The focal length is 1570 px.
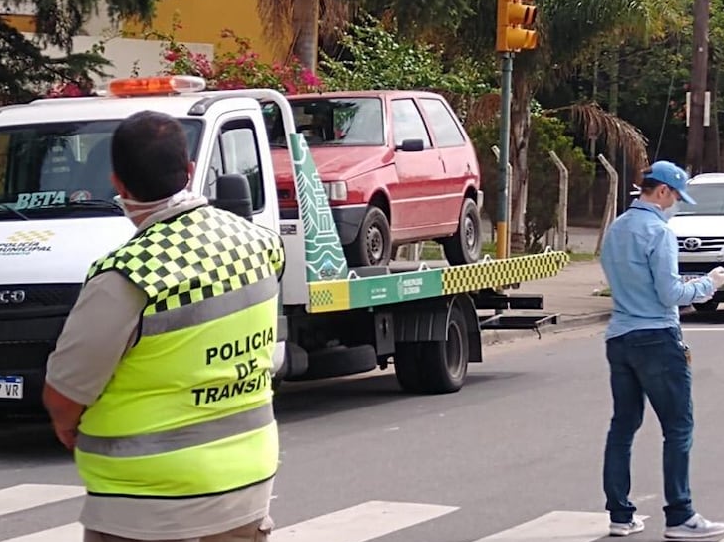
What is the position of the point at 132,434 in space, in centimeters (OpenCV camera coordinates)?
(-55, 39, 373)

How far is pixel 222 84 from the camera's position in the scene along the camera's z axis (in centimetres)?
1753

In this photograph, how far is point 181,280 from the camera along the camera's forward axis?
3.75m

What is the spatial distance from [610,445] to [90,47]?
1479 cm

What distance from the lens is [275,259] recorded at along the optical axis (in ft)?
13.4

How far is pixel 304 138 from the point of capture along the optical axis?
39.8ft

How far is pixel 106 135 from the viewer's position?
10.7 meters

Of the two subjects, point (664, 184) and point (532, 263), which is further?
point (532, 263)

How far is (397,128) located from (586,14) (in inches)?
497

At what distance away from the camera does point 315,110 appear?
1304 centimetres

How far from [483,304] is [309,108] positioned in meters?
2.73

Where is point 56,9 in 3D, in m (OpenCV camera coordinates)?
(-2.80, -2.40, 14.40)

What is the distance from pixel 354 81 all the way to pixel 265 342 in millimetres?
19164

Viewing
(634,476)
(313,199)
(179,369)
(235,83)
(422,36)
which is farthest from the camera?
(422,36)

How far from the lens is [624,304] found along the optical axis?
7485 millimetres

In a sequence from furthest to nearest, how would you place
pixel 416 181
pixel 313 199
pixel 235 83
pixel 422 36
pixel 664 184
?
pixel 422 36 > pixel 235 83 > pixel 416 181 > pixel 313 199 > pixel 664 184

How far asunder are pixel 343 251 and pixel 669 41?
33.6 metres

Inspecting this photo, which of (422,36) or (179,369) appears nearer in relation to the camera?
(179,369)

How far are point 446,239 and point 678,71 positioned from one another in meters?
29.9

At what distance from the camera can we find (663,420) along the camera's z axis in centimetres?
747

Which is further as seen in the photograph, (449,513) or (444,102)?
(444,102)

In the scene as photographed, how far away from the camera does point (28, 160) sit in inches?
424

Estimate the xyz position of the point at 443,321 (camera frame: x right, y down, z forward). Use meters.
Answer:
(0.67, 0.41, 12.90)
